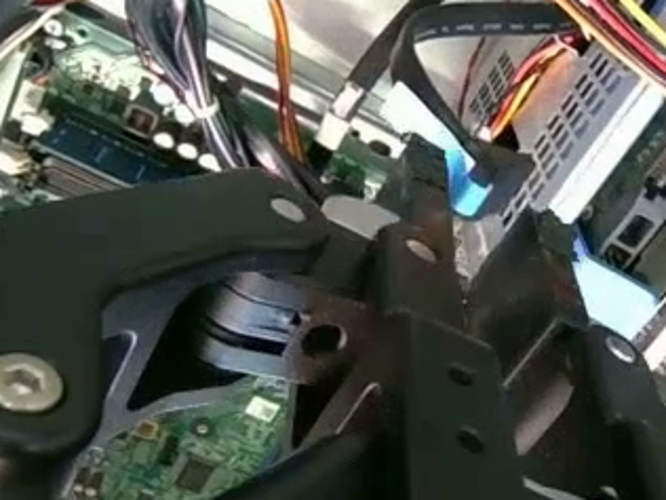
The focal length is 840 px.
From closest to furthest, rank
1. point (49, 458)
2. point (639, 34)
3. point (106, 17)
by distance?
point (49, 458) < point (639, 34) < point (106, 17)

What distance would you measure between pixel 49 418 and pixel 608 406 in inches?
2.67

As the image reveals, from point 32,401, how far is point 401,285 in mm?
52

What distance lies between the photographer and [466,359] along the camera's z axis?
3.69 inches

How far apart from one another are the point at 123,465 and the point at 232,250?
33.8 cm

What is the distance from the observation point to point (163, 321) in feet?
0.311

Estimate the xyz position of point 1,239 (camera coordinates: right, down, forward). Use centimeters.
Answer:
(-3.2, -0.1, 8.5)

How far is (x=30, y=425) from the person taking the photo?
0.220 ft

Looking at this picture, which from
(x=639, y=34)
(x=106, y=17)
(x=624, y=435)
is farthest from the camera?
(x=106, y=17)

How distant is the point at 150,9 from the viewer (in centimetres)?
22.0

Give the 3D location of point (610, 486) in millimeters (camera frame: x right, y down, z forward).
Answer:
(32, 27, 92)

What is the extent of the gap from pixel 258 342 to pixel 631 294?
11.1 cm

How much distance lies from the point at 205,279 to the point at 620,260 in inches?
4.82

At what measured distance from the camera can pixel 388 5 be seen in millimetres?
314

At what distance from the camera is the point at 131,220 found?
3.81 inches

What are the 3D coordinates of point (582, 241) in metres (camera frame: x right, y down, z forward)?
(0.058, -0.002, 0.190)

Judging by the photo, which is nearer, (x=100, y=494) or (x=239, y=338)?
(x=239, y=338)

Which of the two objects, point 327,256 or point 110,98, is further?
point 110,98

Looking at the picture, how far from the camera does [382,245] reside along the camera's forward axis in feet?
0.390

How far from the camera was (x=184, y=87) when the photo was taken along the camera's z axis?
25.1 centimetres

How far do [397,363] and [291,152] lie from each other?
7.47 inches

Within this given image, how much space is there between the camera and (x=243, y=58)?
12.71 inches

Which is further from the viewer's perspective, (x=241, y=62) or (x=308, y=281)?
(x=241, y=62)
